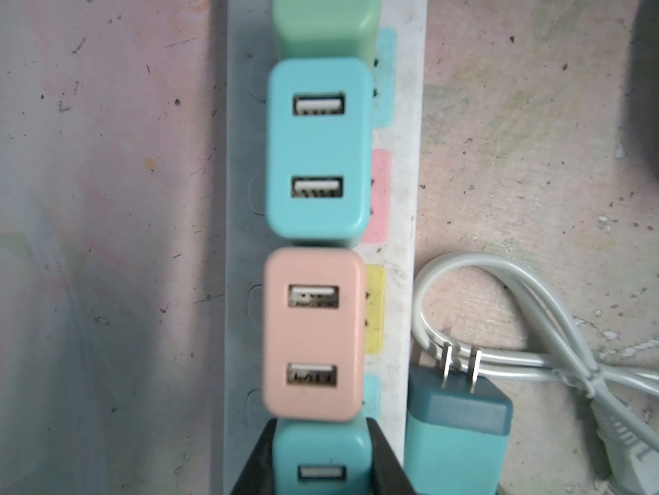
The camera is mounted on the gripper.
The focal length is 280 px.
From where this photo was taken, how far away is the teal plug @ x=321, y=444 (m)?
approx. 0.067m
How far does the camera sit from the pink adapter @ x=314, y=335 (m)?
approx. 0.065m
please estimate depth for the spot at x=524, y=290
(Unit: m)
approx. 0.130m
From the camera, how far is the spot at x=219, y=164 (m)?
approx. 0.147m
